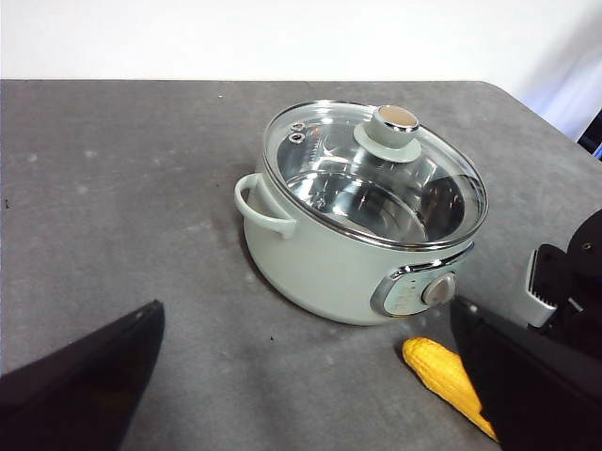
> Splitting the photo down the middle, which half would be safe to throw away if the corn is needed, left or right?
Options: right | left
left
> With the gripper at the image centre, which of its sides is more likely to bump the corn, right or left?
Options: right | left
right
